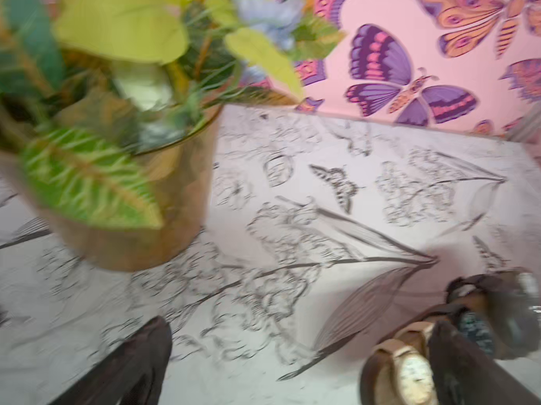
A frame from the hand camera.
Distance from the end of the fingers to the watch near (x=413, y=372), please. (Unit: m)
0.148 metres.

